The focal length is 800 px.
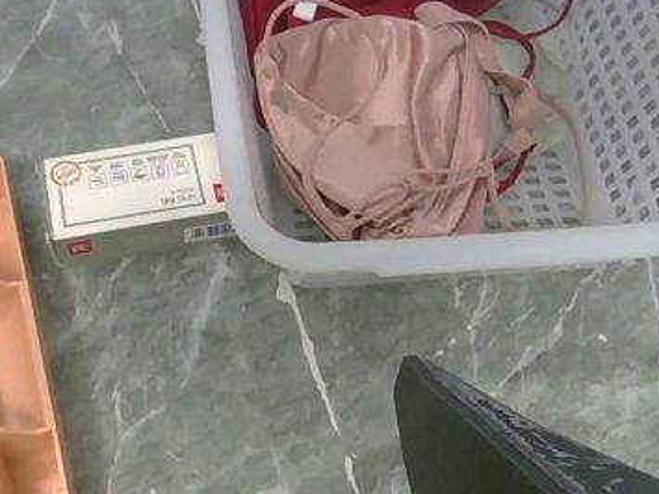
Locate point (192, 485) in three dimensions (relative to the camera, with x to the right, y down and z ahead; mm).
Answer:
(-70, 121, 396)

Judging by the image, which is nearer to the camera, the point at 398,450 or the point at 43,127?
the point at 398,450

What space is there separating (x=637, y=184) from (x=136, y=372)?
0.30 metres

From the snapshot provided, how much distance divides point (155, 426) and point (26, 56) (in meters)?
0.27

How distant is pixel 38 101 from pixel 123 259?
131mm

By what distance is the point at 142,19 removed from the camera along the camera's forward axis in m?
0.54

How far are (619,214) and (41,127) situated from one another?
1.151 ft

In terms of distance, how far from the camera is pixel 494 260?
36.6 cm

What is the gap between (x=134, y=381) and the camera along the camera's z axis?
418mm

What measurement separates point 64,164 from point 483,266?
0.23m

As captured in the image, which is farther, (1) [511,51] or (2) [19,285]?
(1) [511,51]

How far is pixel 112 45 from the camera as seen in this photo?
0.53 metres

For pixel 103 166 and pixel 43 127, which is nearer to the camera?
pixel 103 166

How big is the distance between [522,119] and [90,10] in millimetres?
293

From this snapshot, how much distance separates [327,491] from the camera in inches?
15.97

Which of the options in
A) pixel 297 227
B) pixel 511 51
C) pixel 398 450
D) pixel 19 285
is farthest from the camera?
pixel 511 51

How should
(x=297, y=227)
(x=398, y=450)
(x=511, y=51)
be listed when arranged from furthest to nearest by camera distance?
(x=511, y=51), (x=297, y=227), (x=398, y=450)

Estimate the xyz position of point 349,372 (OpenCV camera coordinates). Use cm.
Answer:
(0.9, 6.8, 43.9)

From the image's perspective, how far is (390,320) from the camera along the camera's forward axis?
0.46m

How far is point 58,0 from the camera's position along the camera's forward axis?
1.777 feet

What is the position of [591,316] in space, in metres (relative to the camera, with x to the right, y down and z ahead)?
(0.145, 0.040, 0.478)

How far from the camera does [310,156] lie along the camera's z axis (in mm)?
442

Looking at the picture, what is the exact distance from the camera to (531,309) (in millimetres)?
474
